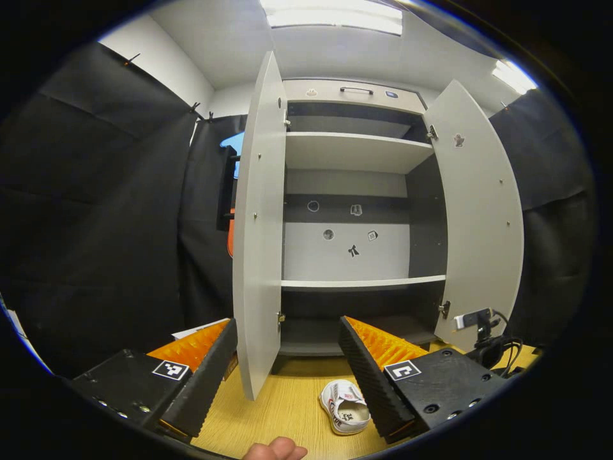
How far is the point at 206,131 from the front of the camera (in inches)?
39.27

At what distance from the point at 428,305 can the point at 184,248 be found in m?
1.080

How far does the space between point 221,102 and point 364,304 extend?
2.149m

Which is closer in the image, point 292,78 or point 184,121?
point 292,78

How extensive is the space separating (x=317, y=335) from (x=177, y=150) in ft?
3.893

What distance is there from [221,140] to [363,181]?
2.839 ft

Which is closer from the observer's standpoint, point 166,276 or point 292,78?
point 292,78

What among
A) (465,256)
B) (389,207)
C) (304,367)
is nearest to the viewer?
(465,256)

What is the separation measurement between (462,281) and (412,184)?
0.456m

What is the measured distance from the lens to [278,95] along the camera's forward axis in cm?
40.5

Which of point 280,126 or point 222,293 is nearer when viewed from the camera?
point 280,126

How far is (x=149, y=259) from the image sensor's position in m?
0.707

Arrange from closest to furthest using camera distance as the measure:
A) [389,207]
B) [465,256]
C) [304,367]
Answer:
[465,256] < [304,367] < [389,207]

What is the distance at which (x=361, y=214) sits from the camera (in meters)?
0.730

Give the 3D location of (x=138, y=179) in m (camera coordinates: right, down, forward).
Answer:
(-0.735, -0.258, 0.649)

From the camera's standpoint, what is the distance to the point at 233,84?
152.6 centimetres

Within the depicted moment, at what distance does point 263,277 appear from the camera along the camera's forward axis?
310 millimetres

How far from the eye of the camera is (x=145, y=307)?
630 mm

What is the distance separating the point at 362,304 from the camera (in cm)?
69.6

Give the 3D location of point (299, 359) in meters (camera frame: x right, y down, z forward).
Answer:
(-0.016, 0.497, 0.563)

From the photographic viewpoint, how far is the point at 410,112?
539 mm

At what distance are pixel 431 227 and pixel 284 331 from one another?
0.592 meters

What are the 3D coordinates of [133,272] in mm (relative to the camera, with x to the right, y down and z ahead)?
(-720, 203, 606)
